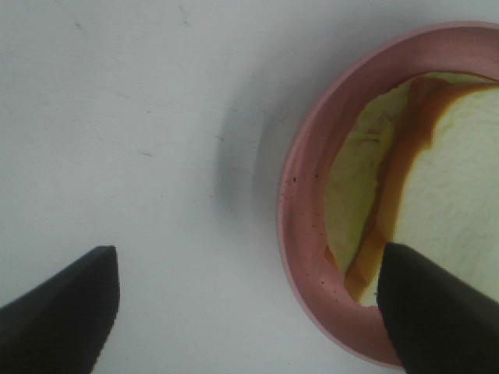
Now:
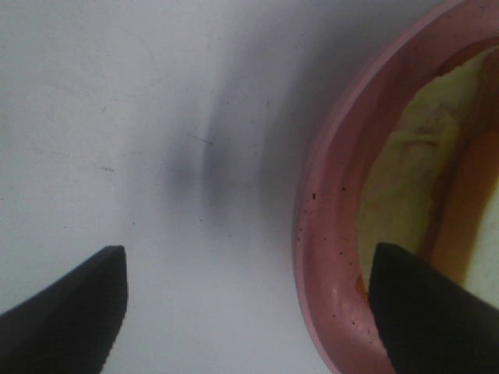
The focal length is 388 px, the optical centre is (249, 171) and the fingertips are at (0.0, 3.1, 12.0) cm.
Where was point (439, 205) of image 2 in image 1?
[381, 183]
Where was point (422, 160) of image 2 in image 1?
[370, 152]
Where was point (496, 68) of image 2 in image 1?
[418, 89]
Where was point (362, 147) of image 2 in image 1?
[329, 143]
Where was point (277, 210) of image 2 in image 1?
[267, 191]
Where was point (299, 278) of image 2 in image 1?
[281, 243]
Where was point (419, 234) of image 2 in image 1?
[368, 205]
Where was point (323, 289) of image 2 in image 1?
[299, 253]
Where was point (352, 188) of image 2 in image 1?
[322, 175]
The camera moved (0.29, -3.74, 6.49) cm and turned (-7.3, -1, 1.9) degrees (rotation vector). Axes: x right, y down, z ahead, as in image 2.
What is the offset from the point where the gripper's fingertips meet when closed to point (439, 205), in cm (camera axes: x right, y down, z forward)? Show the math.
Match in image 1: (381, 183)
Lens distortion: small
With the camera's turn undone = (381, 183) rotated by (7.3, 1, -1.9) degrees = (389, 129)
Disparity in y = 129 - 205 = -76 px
Pixels from centre = 129 - 171 = -42 px
Depth = (focal length * move down - pixels from centre * move ahead) / disparity = (388 * (-3.74) - (-42) * 6.49) / (-76) = (-1451.12 - (-272.58)) / (-76) = -1178.54 / (-76) = 15.5 cm
Right of the camera = (x - centre x) * depth / focal length = (439 - 249) * 15.5 / 388 = 7.6 cm
Down from the camera = (y - centre y) * depth / focal length = (205 - 171) * 15.5 / 388 = 1.4 cm
From the fingertips = (right, down, depth) - fingertips = (7.6, 1.4, 15.5) - (0.0, 3.1, 12.0) = (7.6, -1.7, 3.5) cm
Between the fingers? no
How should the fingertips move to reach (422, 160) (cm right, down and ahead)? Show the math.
Match in image 1: (370, 152)
Lens distortion: small
With the camera's turn undone = (370, 152) rotated by (7.3, 1, -1.9) degrees = (378, 97)
Disparity in y = 97 - 160 = -63 px
Pixels from centre = 97 - 171 = -74 px
Depth = (focal length * move down - pixels from centre * move ahead) / disparity = (388 * (-3.74) - (-74) * 6.49) / (-63) = (-1451.12 - (-480.26)) / (-63) = -970.86 / (-63) = 15.4 cm
Right of the camera = (x - centre x) * depth / focal length = (422 - 249) * 15.4 / 388 = 6.9 cm
Down from the camera = (y - centre y) * depth / focal length = (160 - 171) * 15.4 / 388 = -0.4 cm
From the fingertips = (right, down, depth) - fingertips = (6.9, -0.4, 15.4) - (0.0, 3.1, 12.0) = (6.9, -3.5, 3.4) cm
Between the fingers? no
